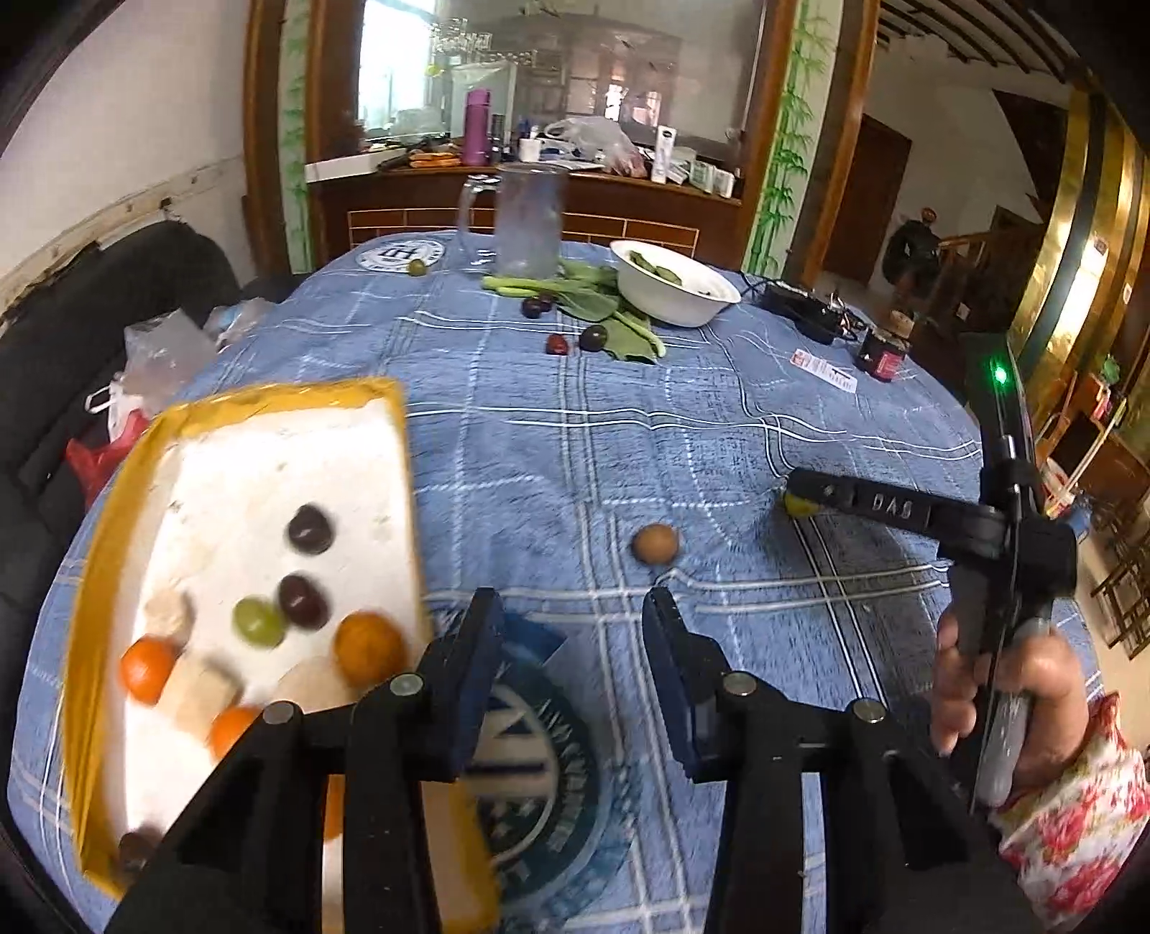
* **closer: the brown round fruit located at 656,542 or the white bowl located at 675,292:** the brown round fruit
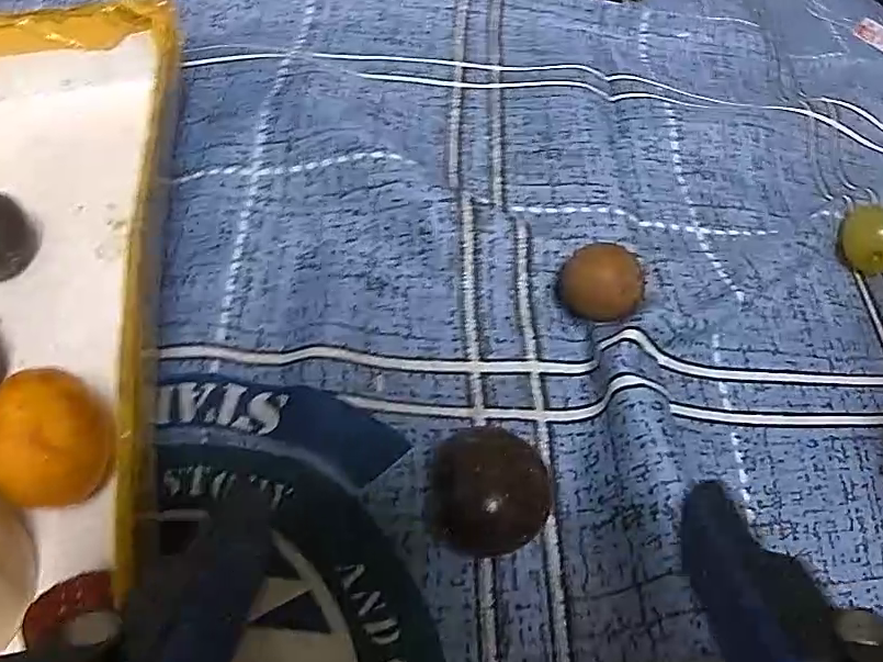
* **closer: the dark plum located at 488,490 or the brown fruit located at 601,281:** the dark plum
